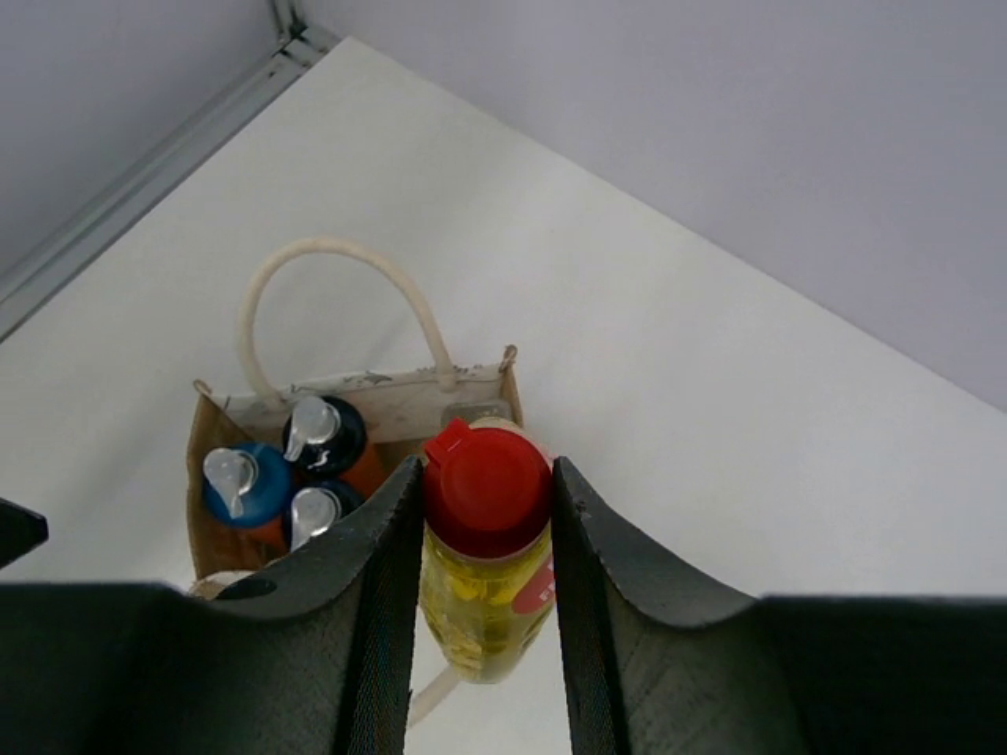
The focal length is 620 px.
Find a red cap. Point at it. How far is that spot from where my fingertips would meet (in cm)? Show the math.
Where the fingertips would meet: pixel (488, 466), depth ≈ 14.9 cm
Red cap: pixel (488, 480), depth ≈ 13.0 cm
Forward = object depth - fingertip depth = 13.0 - 14.9 = -1.9 cm
Right of the fingertips ≈ 0.1 cm
Down from the fingertips ≈ 0.0 cm
Total distance = √(forward² + right² + down²) = √((-1.9)² + 0.1² + 0.0²) = 1.9 cm
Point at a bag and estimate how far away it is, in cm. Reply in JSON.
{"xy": [400, 405], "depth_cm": 46.7}
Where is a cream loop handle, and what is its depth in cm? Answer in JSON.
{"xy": [320, 244], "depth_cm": 34.8}
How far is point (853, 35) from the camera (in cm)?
41.3
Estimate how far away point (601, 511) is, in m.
0.107
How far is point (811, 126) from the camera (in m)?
0.483
